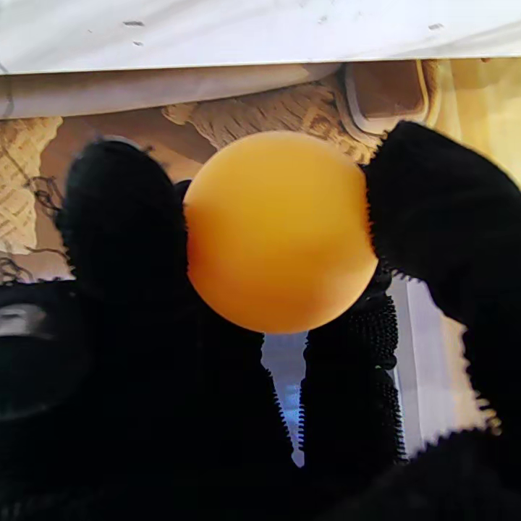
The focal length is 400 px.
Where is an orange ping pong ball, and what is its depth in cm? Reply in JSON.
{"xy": [279, 231], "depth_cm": 8.6}
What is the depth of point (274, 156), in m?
0.091
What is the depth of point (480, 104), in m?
0.510
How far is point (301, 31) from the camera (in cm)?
35.9
